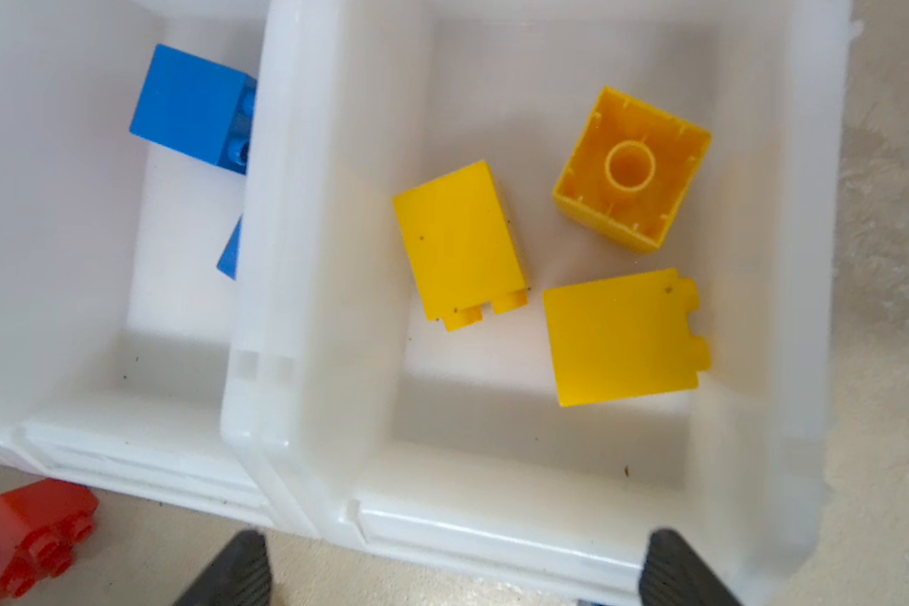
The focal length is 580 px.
Query: Find the left/right offset of the small blue brick at pixel (x=196, y=107) relative to the tips of the gripper. (Unit: mm) Use a full sentence.
Result: The sideways correction needed to align the end effector with the small blue brick at pixel (x=196, y=107) is 89 mm left.
Query: Which gripper-frame move puts the fingers right at the yellow brick at pixel (x=451, y=217) in mm? Use a full sentence.
Result: Along the gripper's own axes, the yellow brick at pixel (x=451, y=217) is offset from the fingertips by 0 mm right, 14 mm up and 99 mm forward.
Query: Straight-line distance, gripper fingertips to the yellow lego at pixel (x=638, y=153) in mm? Use a full sentence.
Result: From the fingertips, the distance to the yellow lego at pixel (x=638, y=153) comes to 111 mm.
Query: As viewed from the wrist camera, by how much is the small blue brick at pixel (x=196, y=107) above or below the gripper's line in mm? Use a full sentence.
Result: In the eye-in-hand camera, the up/down gap between the gripper's aim and the small blue brick at pixel (x=196, y=107) is 36 mm up.
Query: the depth at the small blue brick at pixel (x=196, y=107) in mm? Use a full sentence.
Result: The depth of the small blue brick at pixel (x=196, y=107) is 202 mm.
